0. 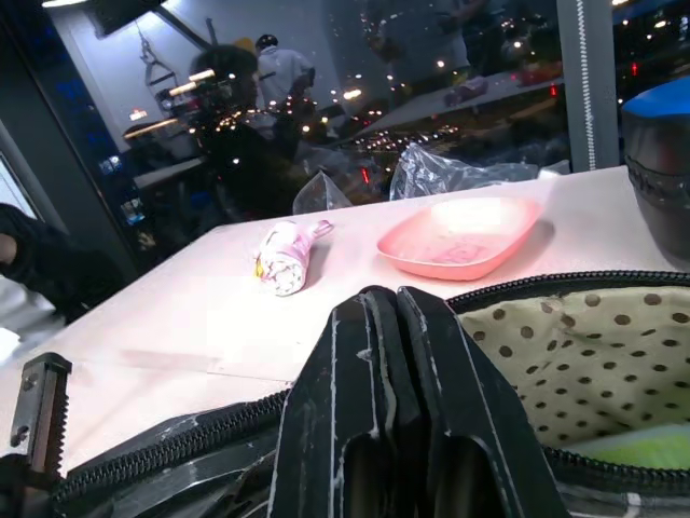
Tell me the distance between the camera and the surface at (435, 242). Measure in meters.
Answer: 0.457 m
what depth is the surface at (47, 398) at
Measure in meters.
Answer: 0.140 m
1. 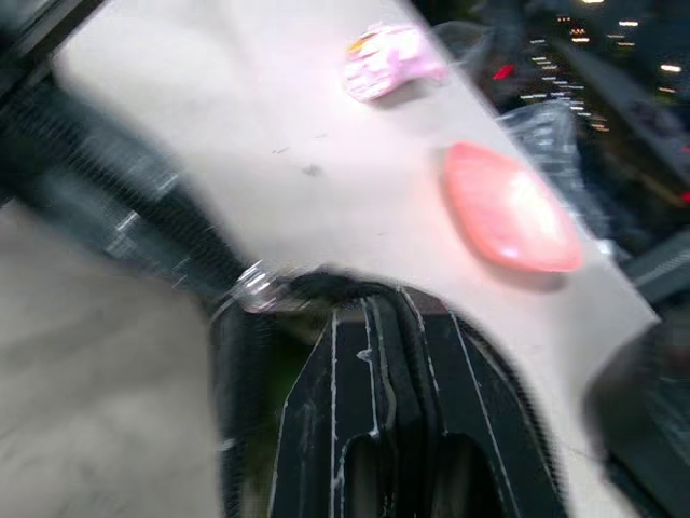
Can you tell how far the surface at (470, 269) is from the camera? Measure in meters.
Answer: 0.356 m
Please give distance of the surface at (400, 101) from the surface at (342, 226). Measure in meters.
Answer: 0.224 m
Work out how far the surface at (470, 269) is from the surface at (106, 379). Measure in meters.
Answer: 0.278 m
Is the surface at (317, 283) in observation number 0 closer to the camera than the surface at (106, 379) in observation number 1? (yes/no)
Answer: no
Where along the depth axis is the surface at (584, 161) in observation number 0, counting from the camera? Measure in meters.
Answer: 0.792 m
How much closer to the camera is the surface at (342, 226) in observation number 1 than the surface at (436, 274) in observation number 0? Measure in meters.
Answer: 0.098 m
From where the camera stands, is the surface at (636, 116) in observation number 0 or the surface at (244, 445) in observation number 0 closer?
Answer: the surface at (244, 445) in observation number 0
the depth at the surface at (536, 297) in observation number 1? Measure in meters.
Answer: 0.383 m
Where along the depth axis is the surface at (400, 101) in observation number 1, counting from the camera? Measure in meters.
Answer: 0.460 m
